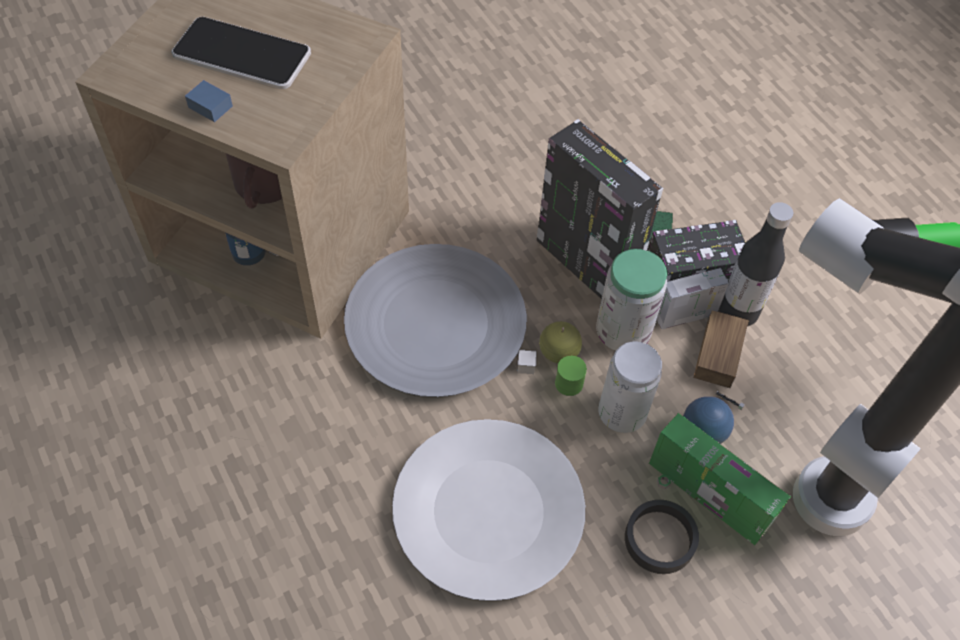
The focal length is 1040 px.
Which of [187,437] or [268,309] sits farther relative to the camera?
[268,309]

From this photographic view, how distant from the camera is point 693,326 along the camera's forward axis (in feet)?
4.97

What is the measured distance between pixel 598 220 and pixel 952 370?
498 mm

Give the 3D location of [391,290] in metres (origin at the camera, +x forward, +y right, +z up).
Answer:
(1.528, -0.130, 0.043)

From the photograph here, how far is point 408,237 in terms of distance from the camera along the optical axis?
159.1 centimetres

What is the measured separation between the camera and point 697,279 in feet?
4.79

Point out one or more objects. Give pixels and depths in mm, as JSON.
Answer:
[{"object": "plate", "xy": [435, 320], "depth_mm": 1505}, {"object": "bottle", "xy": [757, 267], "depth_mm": 1401}]

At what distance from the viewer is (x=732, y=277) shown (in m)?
1.46

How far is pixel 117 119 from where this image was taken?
4.342ft

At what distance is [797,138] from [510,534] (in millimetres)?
854

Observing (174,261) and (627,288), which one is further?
(174,261)

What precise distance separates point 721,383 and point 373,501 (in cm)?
51.1

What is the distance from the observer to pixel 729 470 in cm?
128.8

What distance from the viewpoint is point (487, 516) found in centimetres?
134.2

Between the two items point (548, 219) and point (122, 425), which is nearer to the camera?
point (122, 425)

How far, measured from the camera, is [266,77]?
1.25 meters

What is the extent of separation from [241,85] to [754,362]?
0.80 metres

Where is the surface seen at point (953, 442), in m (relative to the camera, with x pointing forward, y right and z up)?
(1.424, 0.650, -0.168)
